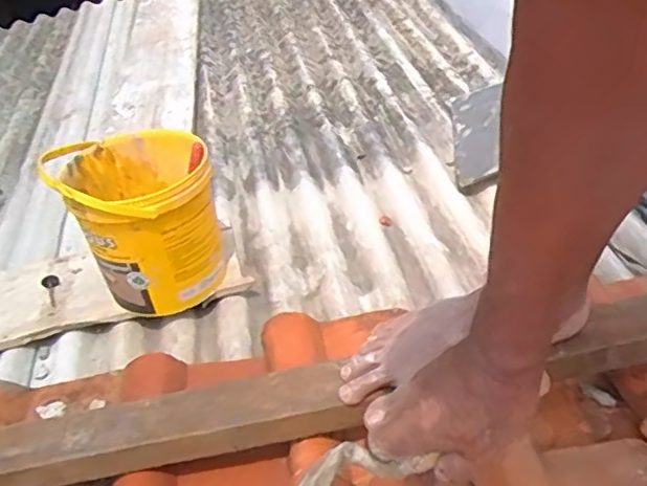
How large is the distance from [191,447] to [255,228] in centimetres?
47.5

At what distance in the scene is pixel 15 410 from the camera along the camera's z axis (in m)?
0.759

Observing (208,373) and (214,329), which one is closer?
(208,373)

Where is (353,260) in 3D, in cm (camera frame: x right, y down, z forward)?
(4.5, 2.6, 98.5)

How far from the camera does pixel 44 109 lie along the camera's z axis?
4.830 ft

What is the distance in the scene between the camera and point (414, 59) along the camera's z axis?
1.513 meters

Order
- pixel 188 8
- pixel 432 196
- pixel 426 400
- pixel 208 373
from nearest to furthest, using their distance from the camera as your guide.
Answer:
pixel 426 400 → pixel 208 373 → pixel 432 196 → pixel 188 8

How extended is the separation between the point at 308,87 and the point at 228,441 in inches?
37.66

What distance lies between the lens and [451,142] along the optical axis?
1194mm

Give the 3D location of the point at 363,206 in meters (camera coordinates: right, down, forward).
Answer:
(0.067, -0.060, 1.089)

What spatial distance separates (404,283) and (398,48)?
33.08 inches

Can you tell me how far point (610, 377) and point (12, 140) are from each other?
3.988 ft

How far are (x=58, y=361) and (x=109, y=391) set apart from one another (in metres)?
0.139

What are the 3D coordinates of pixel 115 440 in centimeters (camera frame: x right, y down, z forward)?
(-19.9, 18.9, 62.6)

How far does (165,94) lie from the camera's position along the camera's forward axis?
1.415 metres

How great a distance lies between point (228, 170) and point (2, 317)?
0.464 m

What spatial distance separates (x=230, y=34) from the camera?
5.709 ft

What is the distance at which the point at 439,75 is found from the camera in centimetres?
141.5

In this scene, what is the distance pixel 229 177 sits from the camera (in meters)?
1.183

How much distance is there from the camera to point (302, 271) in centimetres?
98.1

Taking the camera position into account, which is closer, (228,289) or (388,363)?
(388,363)

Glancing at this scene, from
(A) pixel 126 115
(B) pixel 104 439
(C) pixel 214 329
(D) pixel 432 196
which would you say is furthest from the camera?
(A) pixel 126 115
